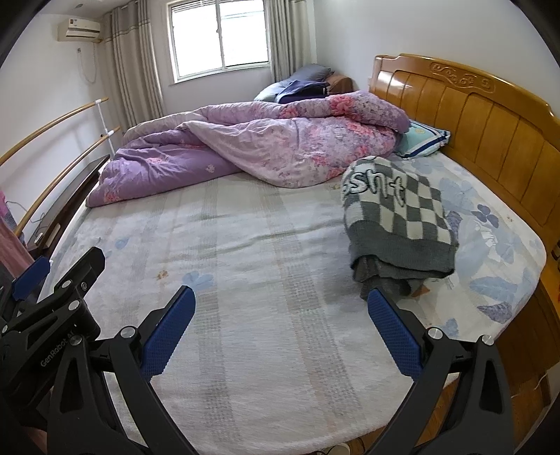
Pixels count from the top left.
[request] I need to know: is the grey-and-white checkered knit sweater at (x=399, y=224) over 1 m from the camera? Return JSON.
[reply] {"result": false}
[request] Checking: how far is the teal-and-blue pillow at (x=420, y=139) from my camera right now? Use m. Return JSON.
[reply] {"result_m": 0.913}
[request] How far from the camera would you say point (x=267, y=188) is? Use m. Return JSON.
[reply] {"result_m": 0.764}
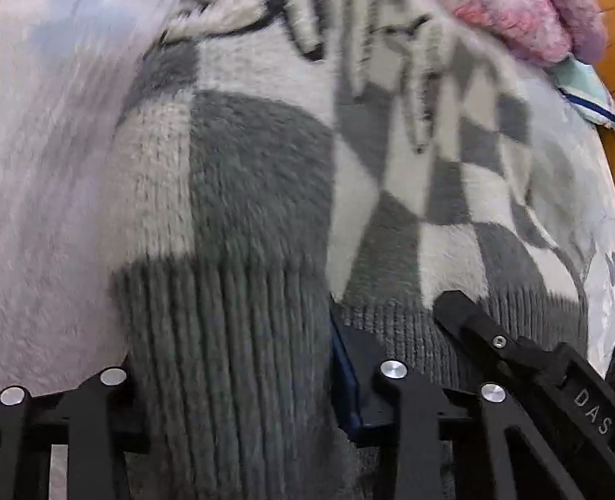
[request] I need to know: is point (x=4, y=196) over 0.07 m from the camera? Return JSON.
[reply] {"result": true}
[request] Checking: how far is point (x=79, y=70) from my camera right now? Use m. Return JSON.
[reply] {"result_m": 0.173}
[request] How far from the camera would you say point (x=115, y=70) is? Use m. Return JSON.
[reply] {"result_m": 0.185}
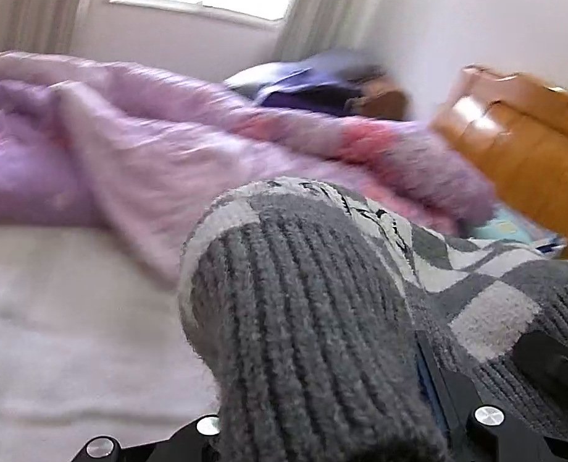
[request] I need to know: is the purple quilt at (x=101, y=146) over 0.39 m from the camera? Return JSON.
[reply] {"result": true}
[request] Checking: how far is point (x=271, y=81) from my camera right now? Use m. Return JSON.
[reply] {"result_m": 2.173}
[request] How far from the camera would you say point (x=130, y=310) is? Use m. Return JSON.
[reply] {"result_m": 0.522}
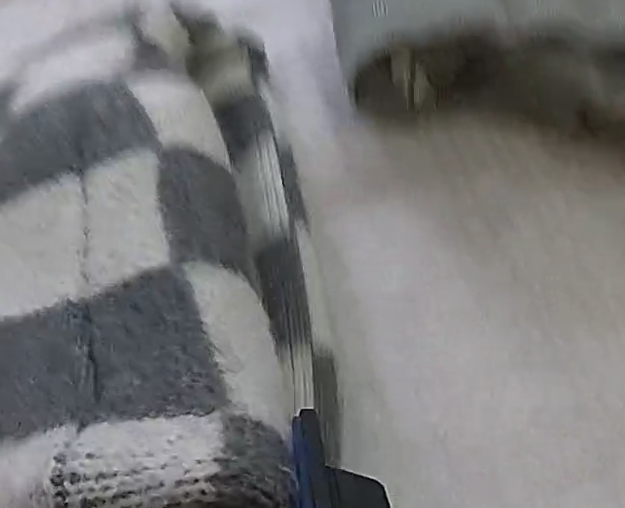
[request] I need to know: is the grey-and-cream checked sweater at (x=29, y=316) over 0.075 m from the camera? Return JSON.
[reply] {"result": true}
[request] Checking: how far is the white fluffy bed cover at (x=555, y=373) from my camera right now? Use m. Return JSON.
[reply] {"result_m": 0.182}
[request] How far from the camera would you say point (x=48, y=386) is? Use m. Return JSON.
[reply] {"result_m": 0.113}
